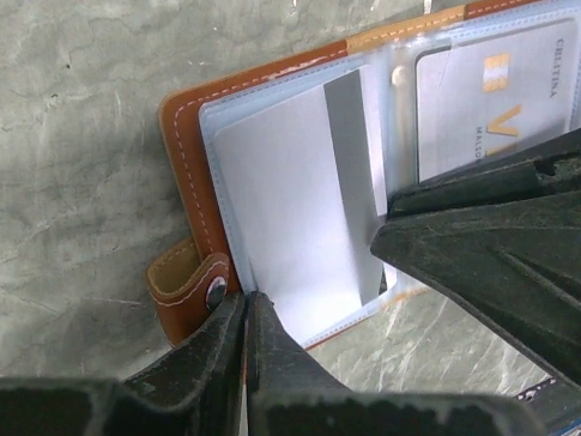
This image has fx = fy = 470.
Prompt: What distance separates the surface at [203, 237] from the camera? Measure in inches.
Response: 5.1 in

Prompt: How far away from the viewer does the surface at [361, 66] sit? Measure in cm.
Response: 13.8 cm

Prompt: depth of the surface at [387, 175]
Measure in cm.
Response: 15.8 cm

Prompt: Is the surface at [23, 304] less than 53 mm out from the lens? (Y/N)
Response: N

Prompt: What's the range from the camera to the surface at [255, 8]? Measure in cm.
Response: 12.4 cm

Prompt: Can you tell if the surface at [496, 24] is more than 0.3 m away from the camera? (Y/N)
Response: N

